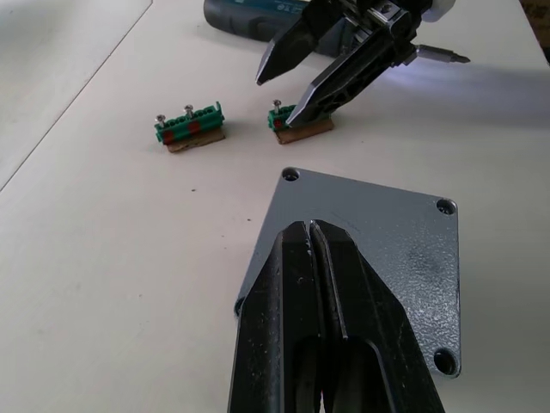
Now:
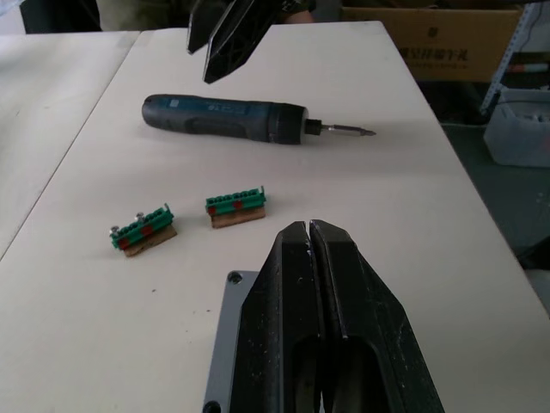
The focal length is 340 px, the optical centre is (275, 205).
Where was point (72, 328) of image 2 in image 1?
[105, 213]
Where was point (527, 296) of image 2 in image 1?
out of view
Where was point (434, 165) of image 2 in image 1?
[539, 107]
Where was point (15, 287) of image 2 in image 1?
[55, 166]
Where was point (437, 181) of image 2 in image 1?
[541, 124]
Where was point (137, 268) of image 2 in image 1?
[179, 165]
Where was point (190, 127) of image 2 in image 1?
[254, 30]
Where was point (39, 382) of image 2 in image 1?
[68, 259]
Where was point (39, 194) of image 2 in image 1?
[87, 80]
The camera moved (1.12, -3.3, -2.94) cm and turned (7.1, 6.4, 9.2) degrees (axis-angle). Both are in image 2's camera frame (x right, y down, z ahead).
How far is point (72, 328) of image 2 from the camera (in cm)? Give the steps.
Match in image 1: (105, 213)
Lens distortion: small
With the camera's turn undone = (105, 213) rotated by (-7.1, -6.4, -9.2) degrees = (59, 290)
Disparity in y = 290 - 328 = -38 px
Pixels from centre = 290 - 205 = 85 px
Depth = (focal length × move down - pixels from centre × move ahead) / disparity = (340 × (-3.3) - 85 × (-2.94)) / (-38) = (-1122 - (-249.9)) / (-38) = -872.1 / (-38) = 22.9 cm
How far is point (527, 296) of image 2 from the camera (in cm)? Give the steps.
Match in image 1: out of view, so can't triangulate
Depth by eye ≈ 22.6 cm
